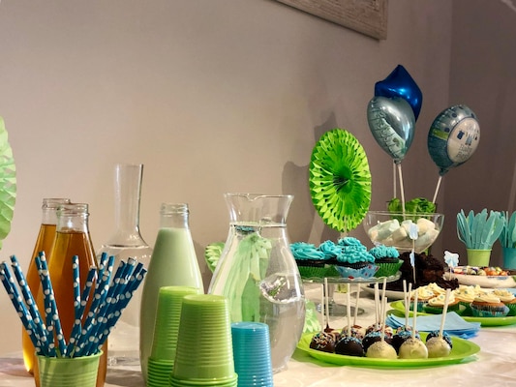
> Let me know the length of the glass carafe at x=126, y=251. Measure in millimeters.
Approximately 272 mm
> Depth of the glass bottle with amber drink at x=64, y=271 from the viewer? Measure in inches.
Approximately 55.0 in
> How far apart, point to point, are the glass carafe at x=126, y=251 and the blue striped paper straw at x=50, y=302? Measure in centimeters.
Approximately 30.2 cm
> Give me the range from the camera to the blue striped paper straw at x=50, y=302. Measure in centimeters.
Approximately 126.6 cm
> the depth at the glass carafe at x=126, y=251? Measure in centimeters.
Approximately 156.2 cm
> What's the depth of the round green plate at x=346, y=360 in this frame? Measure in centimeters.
Approximately 162.8 cm
